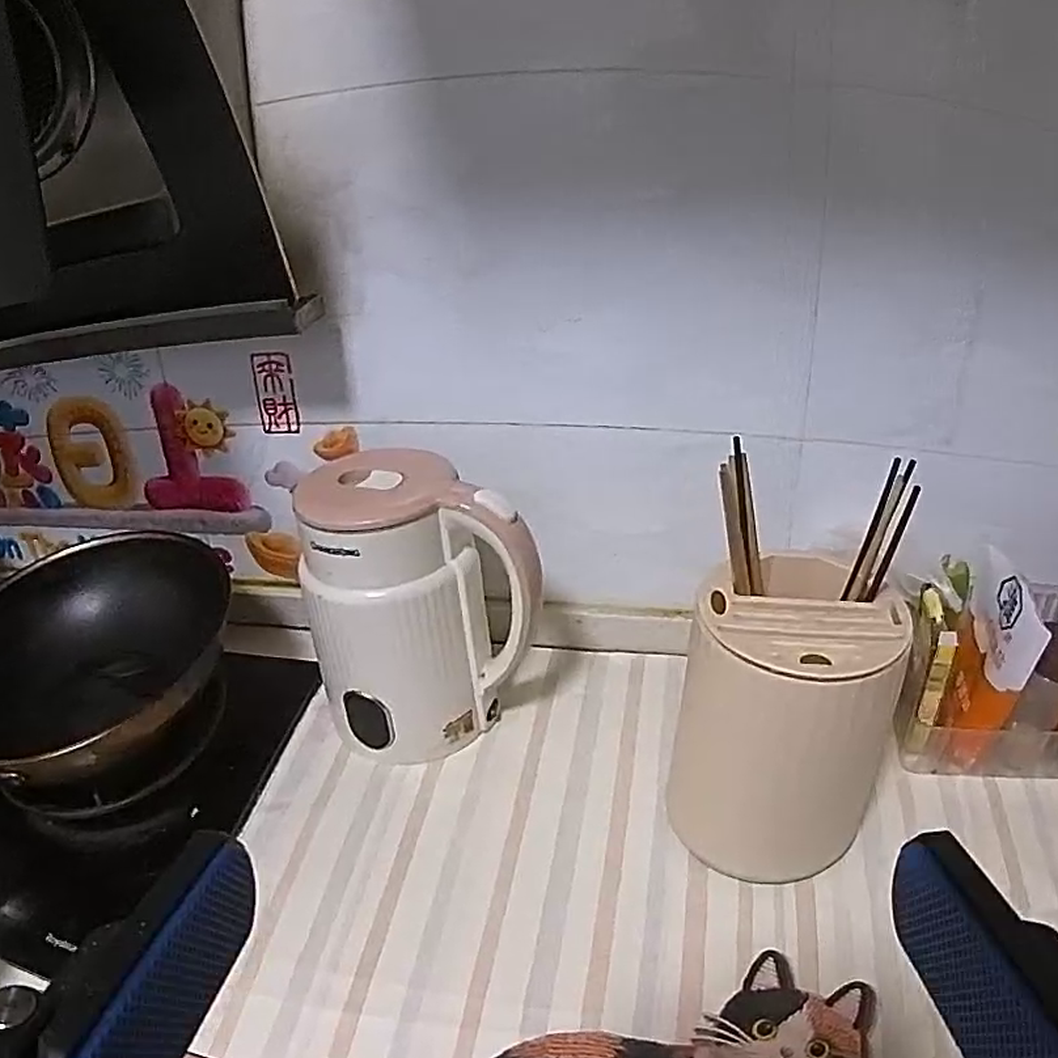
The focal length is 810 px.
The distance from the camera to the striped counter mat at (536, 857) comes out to 585mm.
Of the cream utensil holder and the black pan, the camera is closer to the cream utensil holder.
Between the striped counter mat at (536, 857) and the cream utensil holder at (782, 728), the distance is 224mm.
